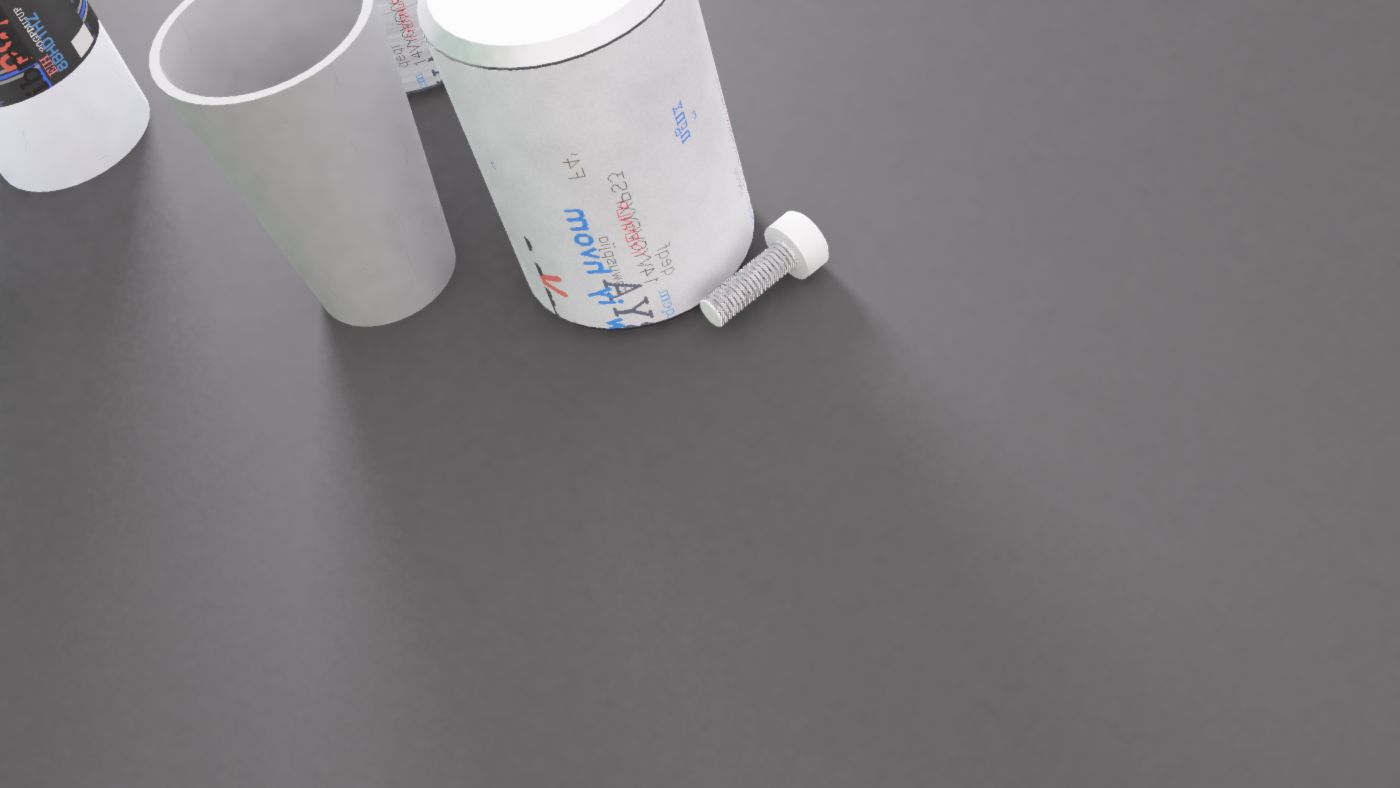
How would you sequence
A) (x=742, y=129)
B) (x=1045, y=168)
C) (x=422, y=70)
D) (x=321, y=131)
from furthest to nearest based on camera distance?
(x=422, y=70) → (x=742, y=129) → (x=1045, y=168) → (x=321, y=131)

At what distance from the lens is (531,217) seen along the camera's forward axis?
0.470 m

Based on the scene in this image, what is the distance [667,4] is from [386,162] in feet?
0.342

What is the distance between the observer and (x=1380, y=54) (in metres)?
0.511

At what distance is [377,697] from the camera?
0.438 m

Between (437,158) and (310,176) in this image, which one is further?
(437,158)

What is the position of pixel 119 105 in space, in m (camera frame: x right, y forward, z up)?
(-0.212, 0.607, 0.106)

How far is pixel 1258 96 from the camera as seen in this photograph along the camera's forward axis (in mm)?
511

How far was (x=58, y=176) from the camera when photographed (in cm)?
60.6

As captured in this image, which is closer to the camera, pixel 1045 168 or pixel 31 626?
pixel 31 626

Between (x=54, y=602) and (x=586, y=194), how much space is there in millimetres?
197

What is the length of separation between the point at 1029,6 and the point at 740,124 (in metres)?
0.106

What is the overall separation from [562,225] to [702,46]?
0.063 metres

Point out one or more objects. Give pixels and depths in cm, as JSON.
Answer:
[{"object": "cup", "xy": [315, 144], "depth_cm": 46.3}]

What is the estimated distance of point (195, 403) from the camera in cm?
52.4

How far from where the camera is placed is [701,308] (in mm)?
491

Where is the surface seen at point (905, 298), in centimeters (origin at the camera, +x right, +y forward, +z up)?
(6.0, 48.9, 2.8)

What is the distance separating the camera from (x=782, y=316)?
494mm
